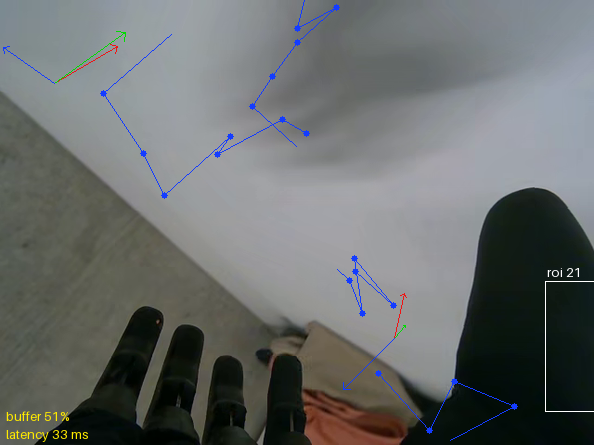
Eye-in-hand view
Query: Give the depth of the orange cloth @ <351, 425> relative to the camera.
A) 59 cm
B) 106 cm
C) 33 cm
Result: A
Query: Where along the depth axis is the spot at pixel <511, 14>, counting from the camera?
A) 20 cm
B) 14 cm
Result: B
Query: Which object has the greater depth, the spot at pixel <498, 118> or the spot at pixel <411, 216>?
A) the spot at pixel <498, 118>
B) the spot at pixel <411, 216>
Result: B
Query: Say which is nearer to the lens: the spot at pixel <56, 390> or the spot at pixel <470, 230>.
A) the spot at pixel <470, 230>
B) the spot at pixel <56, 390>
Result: A
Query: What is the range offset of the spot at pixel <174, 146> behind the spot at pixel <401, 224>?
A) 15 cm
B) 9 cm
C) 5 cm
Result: B
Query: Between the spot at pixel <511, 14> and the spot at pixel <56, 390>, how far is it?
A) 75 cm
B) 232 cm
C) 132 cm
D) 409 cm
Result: A
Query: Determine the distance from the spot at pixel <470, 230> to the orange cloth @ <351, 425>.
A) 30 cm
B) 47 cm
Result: B
